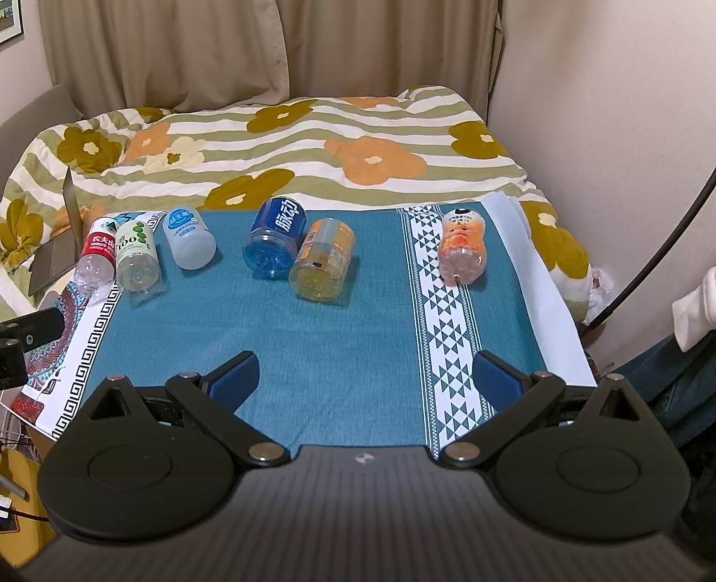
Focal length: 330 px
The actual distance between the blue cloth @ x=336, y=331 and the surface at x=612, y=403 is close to 0.31 meters.
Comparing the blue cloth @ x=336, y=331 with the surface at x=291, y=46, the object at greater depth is the surface at x=291, y=46.
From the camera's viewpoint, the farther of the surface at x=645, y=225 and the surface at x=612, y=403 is the surface at x=645, y=225.
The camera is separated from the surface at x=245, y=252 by 0.38 meters.
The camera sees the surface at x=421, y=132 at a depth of 1.01 meters.
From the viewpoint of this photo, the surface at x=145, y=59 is 1.12 meters away.
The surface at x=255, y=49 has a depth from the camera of 1.14 meters.
